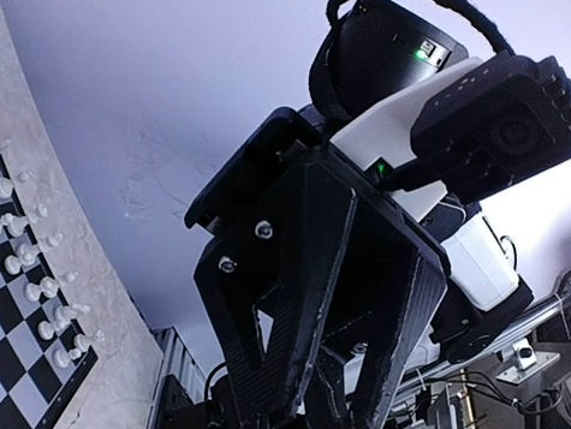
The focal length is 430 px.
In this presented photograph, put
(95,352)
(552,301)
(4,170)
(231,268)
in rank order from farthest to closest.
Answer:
(552,301)
(95,352)
(4,170)
(231,268)

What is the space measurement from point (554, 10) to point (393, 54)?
65.7 cm

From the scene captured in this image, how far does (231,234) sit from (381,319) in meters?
0.060

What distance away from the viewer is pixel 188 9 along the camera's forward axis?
0.540m

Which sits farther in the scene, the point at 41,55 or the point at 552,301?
the point at 552,301

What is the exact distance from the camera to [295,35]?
56.6 cm

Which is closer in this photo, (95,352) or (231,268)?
(231,268)

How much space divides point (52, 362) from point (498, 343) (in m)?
0.730

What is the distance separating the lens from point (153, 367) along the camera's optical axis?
53.1 cm

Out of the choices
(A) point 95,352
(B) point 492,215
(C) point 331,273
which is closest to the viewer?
(C) point 331,273

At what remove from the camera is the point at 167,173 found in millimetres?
600

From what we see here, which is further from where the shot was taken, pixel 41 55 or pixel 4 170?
pixel 41 55

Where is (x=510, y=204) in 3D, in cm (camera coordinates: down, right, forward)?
(-1.9, 39.4, 67.4)

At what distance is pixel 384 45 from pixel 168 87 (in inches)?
17.47

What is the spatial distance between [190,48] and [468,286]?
0.466 m

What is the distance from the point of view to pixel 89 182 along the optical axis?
0.586 metres

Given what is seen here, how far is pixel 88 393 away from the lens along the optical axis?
1.161 feet

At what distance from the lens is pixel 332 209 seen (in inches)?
5.15

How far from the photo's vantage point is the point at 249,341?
5.07 inches

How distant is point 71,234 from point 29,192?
8.3cm

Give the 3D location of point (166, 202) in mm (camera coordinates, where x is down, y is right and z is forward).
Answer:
(-18, -175, 611)

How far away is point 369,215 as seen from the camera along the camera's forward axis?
146 mm

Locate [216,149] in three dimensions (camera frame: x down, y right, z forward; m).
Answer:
(-0.093, -0.098, 0.599)
